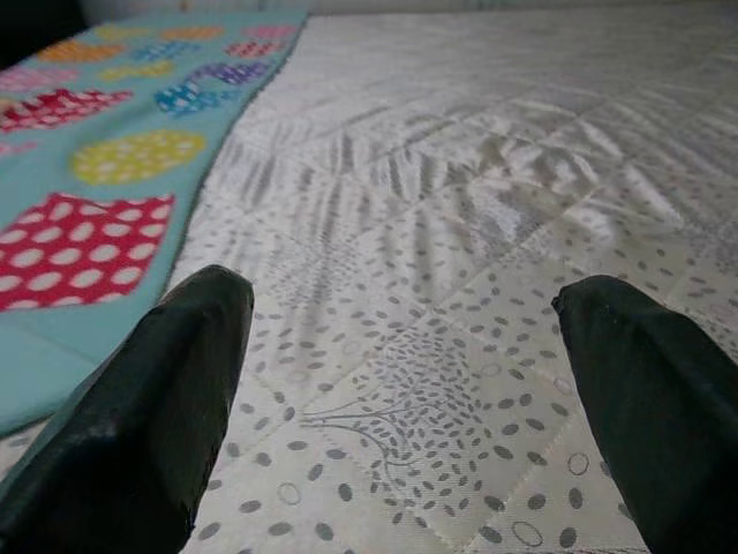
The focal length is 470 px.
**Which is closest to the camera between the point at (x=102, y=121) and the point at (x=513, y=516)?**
Looks like the point at (x=513, y=516).

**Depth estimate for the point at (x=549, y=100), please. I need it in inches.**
Roughly 24.1 inches.

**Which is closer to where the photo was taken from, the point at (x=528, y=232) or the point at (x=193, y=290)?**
The point at (x=193, y=290) is closer to the camera.

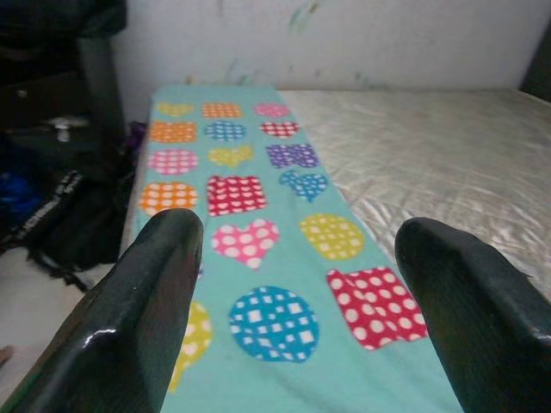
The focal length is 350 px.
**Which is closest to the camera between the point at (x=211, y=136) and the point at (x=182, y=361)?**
Looks like the point at (x=182, y=361).

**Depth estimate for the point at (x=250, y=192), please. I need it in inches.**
Roughly 31.4 inches.

